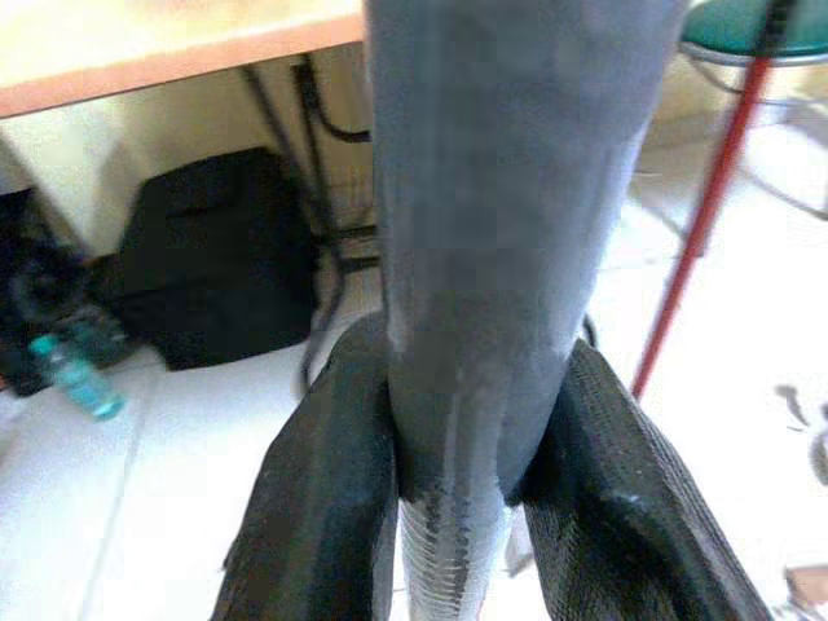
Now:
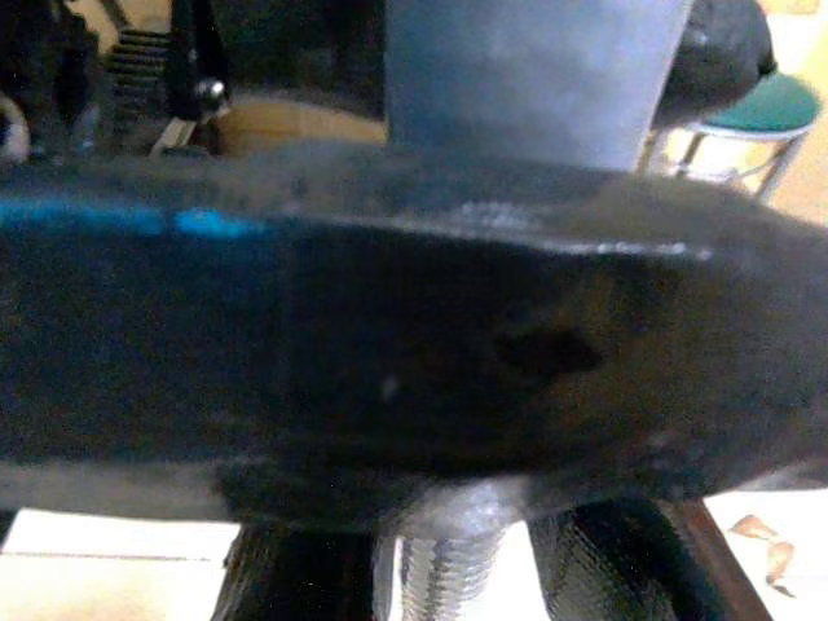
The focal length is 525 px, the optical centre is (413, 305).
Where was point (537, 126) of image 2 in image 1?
out of view
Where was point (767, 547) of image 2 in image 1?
out of view
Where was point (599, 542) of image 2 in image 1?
on the gripper
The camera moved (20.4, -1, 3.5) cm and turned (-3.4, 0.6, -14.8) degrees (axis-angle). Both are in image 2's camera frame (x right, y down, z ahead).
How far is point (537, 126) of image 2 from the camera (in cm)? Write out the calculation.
Same point in image 1: out of view, so can't triangulate
Estimated depth ≈ 5.3 cm
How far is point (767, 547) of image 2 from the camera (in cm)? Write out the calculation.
Same point in image 1: out of view, so can't triangulate
Estimated depth ≈ 78.7 cm
